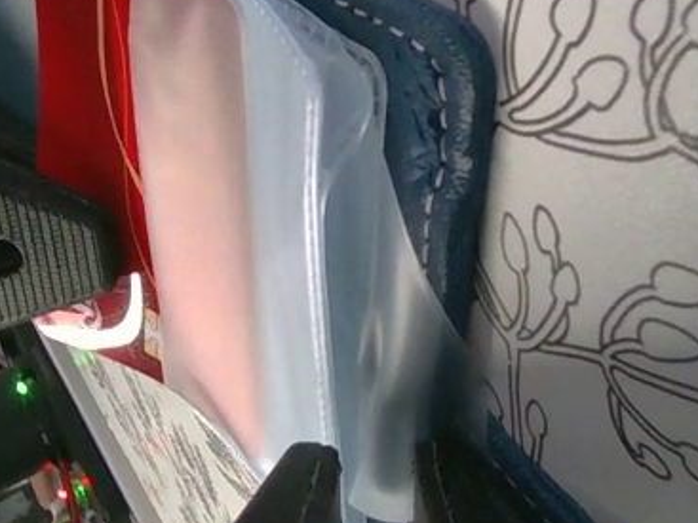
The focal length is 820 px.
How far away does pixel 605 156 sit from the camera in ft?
0.19

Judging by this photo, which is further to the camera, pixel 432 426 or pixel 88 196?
pixel 88 196

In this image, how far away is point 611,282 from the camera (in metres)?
0.06

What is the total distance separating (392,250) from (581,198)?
0.02 metres

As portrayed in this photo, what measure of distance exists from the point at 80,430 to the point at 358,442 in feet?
1.26

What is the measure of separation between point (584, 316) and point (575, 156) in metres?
0.01

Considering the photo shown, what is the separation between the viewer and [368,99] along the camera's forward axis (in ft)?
0.24

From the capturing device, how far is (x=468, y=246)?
77 mm

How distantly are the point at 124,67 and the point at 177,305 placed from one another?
0.04m

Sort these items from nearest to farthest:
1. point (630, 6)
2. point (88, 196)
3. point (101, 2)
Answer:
point (630, 6)
point (101, 2)
point (88, 196)

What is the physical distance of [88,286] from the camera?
0.14 m

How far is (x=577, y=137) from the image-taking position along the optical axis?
2.37 inches

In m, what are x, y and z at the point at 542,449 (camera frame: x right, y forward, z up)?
(0.019, 0.082, -0.018)

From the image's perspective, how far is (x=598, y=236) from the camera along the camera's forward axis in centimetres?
6.3

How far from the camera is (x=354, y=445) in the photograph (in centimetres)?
10.0

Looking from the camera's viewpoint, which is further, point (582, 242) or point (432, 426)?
point (432, 426)

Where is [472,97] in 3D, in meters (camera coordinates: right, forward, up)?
(0.010, 0.067, 0.014)

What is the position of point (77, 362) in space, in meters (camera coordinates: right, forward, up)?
(-0.128, 0.394, -0.047)

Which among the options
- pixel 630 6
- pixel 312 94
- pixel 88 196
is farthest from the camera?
pixel 88 196

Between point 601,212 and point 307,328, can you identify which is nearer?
point 601,212

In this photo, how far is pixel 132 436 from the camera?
1.075 feet

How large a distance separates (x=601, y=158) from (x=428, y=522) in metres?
0.04

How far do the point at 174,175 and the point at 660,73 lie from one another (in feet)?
0.25
